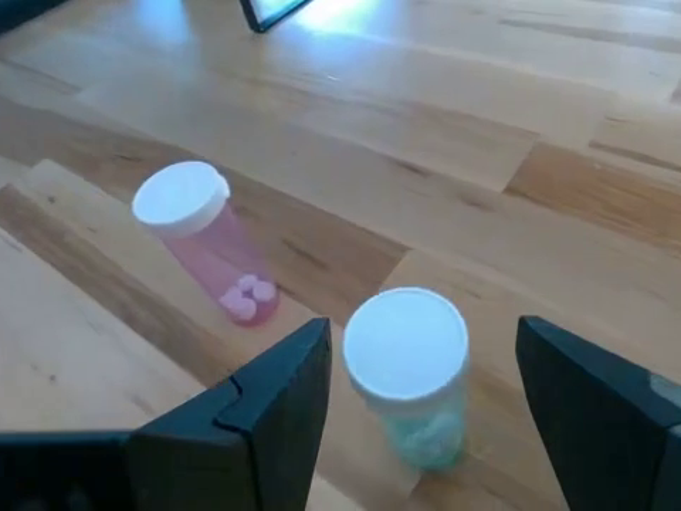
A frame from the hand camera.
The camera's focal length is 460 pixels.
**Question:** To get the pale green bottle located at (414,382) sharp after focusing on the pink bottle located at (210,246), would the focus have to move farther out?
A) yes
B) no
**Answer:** B

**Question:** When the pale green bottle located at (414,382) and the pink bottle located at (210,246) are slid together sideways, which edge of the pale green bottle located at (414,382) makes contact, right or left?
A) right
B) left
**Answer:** B

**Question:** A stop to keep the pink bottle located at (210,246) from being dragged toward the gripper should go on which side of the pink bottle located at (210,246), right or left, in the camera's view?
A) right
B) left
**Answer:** A

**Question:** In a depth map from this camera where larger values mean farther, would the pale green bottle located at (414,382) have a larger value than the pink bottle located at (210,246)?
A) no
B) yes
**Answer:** A

